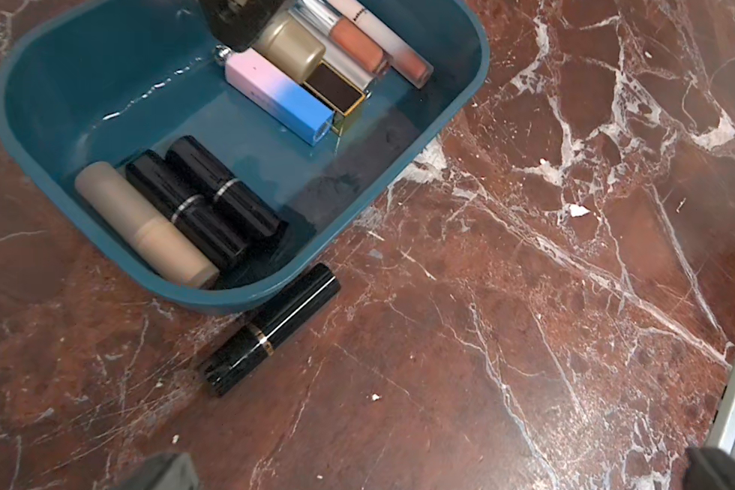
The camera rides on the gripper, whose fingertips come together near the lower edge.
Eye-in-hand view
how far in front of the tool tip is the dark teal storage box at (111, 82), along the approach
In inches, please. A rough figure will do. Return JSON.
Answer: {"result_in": 9}
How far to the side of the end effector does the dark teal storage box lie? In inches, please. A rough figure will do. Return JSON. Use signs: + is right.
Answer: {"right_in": -7}
